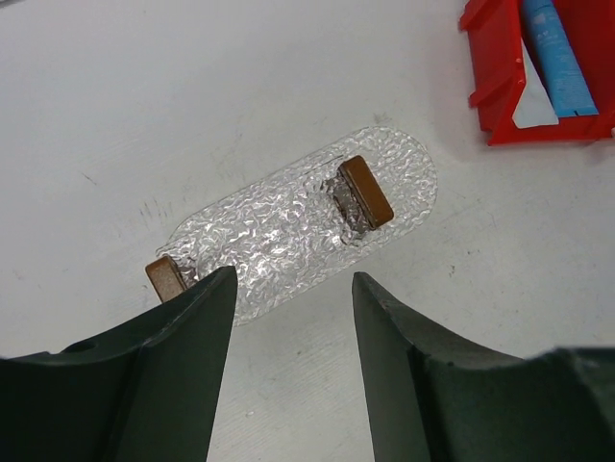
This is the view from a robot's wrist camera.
How far from the surface at x=496, y=223 is the surface at x=328, y=263? Answer: ~18.7 cm
Less than 15 cm from the camera: is that where the surface at x=251, y=169 is? Yes or no? Answer: No
what is distance between the surface at x=43, y=208 and the surface at x=251, y=169 Answer: ~19.6 cm
How far is the surface at x=313, y=84 located from the surface at x=312, y=370? Answer: ~28.8 cm
What depth does the camera see the surface at x=431, y=193 at? Answer: ~39.5 cm
distance from camera to the surface at x=496, y=223? Answer: ~40.1 cm
what depth is the surface at x=328, y=263 at Answer: ~37.5 cm
In this picture, how far from the camera is the surface at x=43, y=208? Answer: ~34.9 cm
